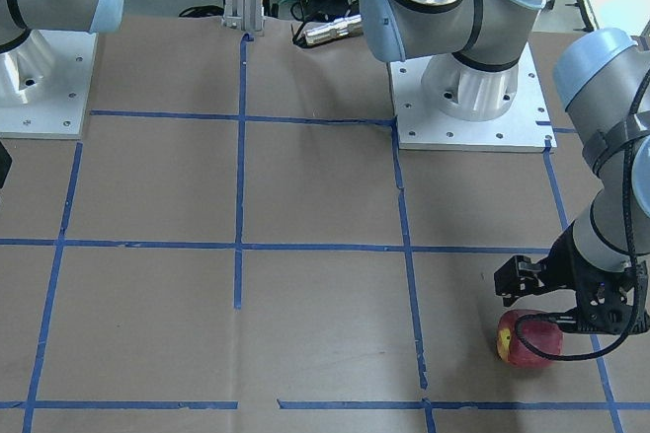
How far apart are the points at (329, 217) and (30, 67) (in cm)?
51.1
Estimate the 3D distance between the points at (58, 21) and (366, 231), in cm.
51.6
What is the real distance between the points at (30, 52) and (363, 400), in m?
0.72
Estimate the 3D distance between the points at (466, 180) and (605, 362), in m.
0.34
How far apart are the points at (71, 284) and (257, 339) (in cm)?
26.5
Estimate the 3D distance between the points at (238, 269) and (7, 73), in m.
0.47
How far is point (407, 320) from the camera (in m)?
0.93
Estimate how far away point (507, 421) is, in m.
0.86
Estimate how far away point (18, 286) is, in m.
0.92
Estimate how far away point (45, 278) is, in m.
0.93
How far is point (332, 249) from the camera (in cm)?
98.1
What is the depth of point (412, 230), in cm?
99.8
